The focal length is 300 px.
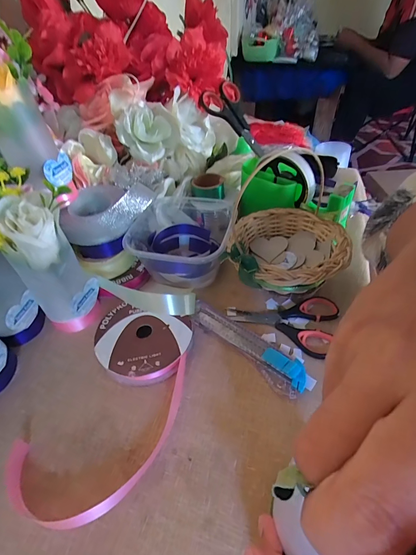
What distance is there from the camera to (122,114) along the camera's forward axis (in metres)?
0.377

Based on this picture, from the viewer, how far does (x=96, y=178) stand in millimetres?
406

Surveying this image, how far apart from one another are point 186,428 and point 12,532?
0.133 metres

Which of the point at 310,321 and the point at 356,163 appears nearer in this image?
the point at 310,321

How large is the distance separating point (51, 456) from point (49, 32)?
1.465 ft

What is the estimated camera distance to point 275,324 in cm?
31.4

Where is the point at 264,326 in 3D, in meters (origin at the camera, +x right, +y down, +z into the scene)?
(0.060, 0.052, 0.316)

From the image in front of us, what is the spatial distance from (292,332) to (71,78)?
0.407m

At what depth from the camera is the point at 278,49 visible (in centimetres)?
134.8

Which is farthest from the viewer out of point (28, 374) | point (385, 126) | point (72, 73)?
point (385, 126)

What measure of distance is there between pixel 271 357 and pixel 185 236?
20.2cm

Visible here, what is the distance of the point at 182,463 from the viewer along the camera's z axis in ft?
0.764

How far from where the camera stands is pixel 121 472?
22.9 centimetres

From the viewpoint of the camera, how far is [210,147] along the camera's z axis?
20.29 inches

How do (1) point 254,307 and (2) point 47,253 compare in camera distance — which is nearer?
(2) point 47,253

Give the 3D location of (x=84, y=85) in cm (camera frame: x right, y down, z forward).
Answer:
(-15.6, -24.3, 38.1)

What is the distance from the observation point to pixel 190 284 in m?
0.352

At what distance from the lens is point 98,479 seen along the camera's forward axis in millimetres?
226

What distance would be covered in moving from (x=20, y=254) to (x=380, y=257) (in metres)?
0.299

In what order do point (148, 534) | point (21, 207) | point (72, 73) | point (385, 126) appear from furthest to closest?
point (385, 126) → point (72, 73) → point (21, 207) → point (148, 534)

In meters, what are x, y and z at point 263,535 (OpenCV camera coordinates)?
(0.034, 0.155, 0.182)

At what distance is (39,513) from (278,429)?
185 millimetres
